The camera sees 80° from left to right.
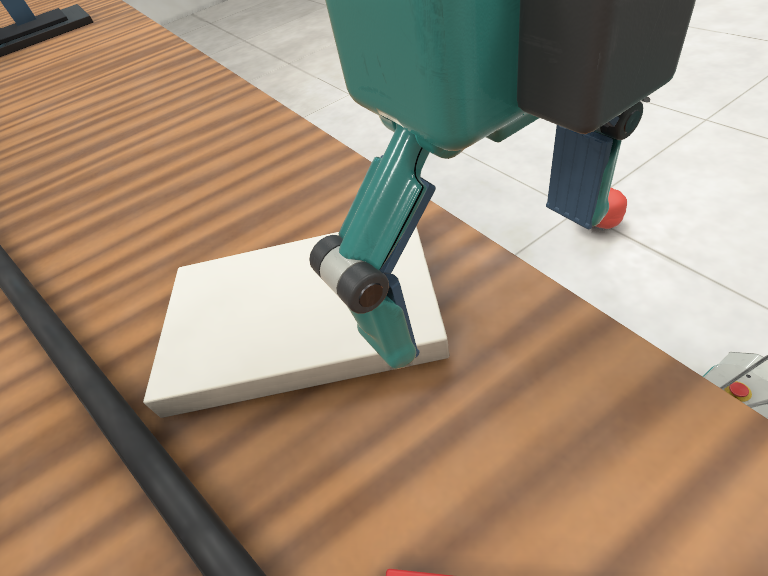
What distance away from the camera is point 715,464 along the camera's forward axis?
0.847 feet

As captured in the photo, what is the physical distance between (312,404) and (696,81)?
258.6 centimetres

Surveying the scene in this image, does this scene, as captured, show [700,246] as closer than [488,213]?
Yes

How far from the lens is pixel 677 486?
0.254 m

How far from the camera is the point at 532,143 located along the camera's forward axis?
205.3 centimetres

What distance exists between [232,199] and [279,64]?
312.0 centimetres

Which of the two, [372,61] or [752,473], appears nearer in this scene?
[372,61]

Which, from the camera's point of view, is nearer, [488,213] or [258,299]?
[258,299]

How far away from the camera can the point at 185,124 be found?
684mm

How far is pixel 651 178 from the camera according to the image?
176.1 cm

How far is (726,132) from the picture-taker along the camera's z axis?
186.5 centimetres

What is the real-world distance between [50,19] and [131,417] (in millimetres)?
1357

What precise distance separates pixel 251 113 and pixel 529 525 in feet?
2.058

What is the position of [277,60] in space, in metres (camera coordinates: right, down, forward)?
(-0.758, -1.619, 3.283)

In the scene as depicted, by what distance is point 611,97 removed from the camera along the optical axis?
0.316ft

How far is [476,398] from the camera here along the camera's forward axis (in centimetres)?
31.0

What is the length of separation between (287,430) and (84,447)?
0.511ft

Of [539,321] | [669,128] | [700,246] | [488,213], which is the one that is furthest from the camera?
[669,128]

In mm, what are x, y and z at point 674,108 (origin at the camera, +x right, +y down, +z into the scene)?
(1284, -793, 2039)

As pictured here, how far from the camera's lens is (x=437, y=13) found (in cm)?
8.9

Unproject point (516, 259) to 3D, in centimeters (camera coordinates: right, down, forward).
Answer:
(11.1, -2.4, 38.7)

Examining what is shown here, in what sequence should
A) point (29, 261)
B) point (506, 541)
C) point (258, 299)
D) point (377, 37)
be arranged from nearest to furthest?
1. point (377, 37)
2. point (506, 541)
3. point (258, 299)
4. point (29, 261)

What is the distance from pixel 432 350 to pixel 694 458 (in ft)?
0.538
